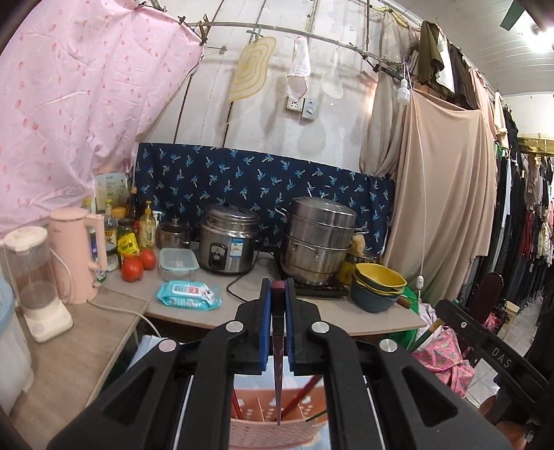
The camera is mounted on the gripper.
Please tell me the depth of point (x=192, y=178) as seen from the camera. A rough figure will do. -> ~102 cm.
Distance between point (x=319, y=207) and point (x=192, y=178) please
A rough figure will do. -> ~65 cm.
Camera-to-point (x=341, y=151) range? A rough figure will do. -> ~120 cm.
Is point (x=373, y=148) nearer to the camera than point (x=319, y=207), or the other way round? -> Point (x=319, y=207).
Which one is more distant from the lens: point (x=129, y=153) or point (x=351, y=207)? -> Point (x=351, y=207).
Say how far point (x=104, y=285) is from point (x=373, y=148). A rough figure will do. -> ~143 cm.
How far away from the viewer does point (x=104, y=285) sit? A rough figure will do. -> ~54 cm.
